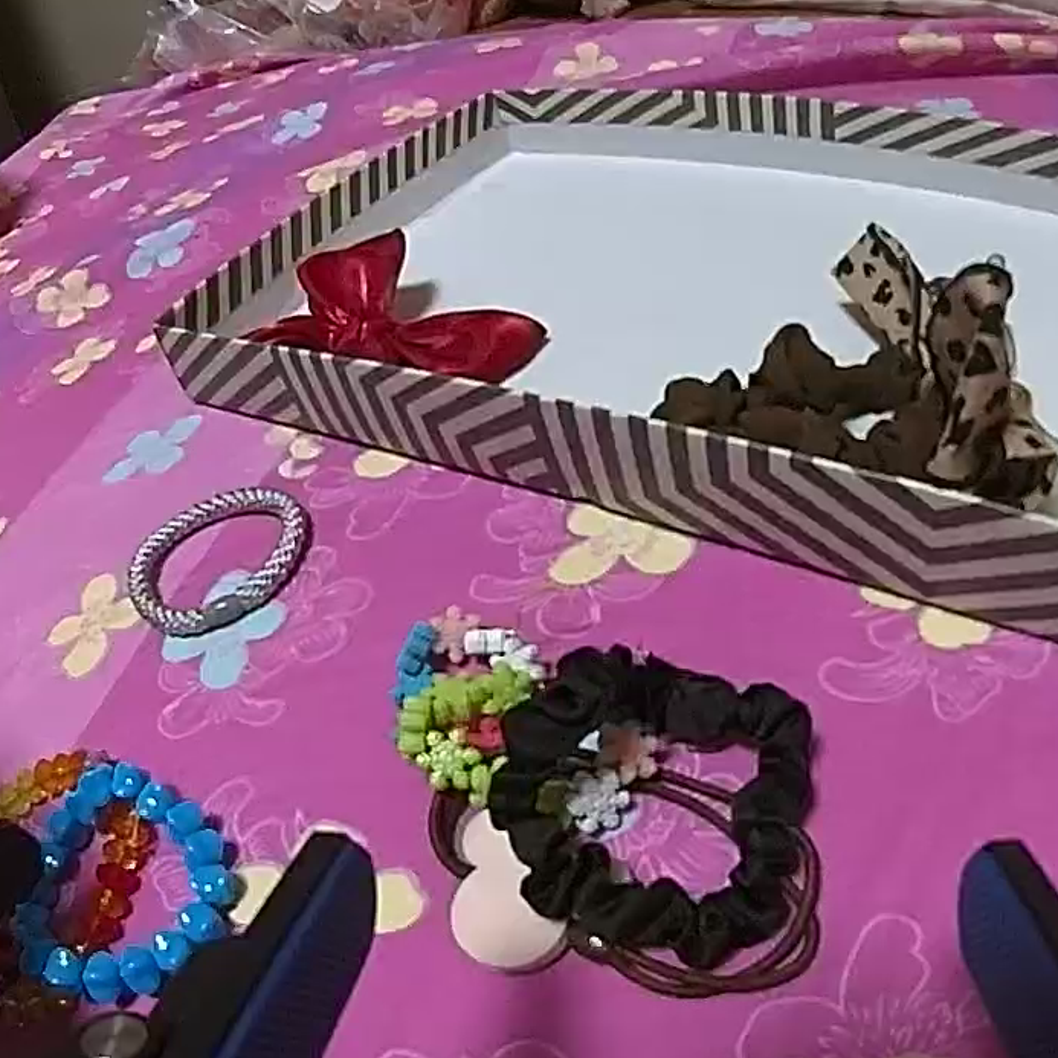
- Is the black scrunchie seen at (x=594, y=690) more than 80 millimetres wide? Answer in JSON.
- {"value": false}
- To place the red bow at the black scrunchie, which direction across the image would it travel, left or right? Answer in JSON.
- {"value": "right"}
- left or right: which way does the red bow go to reach the striped box seen at (x=916, y=539)? Answer in JSON.
- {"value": "right"}
